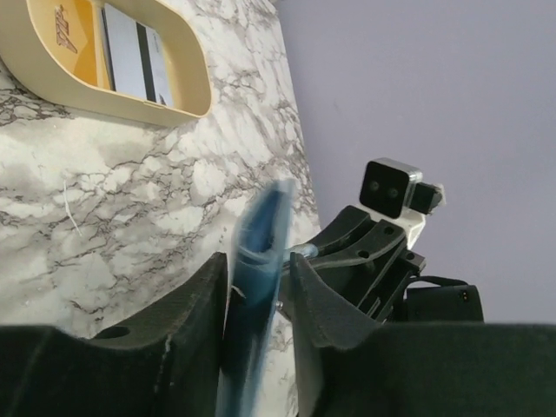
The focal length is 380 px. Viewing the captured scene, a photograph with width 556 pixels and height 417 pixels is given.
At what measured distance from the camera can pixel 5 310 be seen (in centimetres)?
20.9

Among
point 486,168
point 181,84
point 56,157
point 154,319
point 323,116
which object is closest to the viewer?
point 154,319

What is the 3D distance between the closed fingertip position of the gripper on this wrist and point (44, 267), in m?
0.16

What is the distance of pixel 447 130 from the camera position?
2.303ft

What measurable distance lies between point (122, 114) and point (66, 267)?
0.13m

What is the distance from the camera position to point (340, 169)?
2.588 feet

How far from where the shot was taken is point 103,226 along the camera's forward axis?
28.2 centimetres

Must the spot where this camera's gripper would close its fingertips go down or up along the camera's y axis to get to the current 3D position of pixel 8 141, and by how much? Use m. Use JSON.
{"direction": "up", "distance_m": 0.062}

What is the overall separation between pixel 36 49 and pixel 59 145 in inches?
2.64

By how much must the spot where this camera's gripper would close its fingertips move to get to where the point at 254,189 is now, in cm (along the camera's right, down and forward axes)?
(-2.5, -4.7, 38.5)

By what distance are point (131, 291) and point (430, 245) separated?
0.60m

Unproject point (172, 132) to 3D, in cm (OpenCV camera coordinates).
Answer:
(-10.7, -7.7, 38.2)

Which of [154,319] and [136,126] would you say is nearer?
[154,319]

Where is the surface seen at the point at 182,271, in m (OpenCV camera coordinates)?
(-0.091, 0.059, 0.354)

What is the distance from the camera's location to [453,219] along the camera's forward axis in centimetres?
70.7

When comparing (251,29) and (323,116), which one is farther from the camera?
(323,116)

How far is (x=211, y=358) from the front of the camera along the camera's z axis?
0.345ft

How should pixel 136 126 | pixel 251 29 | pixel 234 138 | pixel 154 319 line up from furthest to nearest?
pixel 251 29 > pixel 234 138 > pixel 136 126 > pixel 154 319

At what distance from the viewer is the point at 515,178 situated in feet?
2.17

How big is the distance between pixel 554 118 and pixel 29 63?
74.5 centimetres

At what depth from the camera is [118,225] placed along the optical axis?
296 mm

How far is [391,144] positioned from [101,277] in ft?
2.02

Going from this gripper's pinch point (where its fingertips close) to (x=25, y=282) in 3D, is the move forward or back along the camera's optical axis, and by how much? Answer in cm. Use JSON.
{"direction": "forward", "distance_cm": 7.3}

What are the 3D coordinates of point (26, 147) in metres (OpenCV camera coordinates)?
(-0.161, -0.039, 0.238)

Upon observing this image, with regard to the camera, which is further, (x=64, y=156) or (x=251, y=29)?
(x=251, y=29)

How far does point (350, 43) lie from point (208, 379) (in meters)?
0.79

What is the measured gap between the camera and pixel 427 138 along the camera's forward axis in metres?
0.72
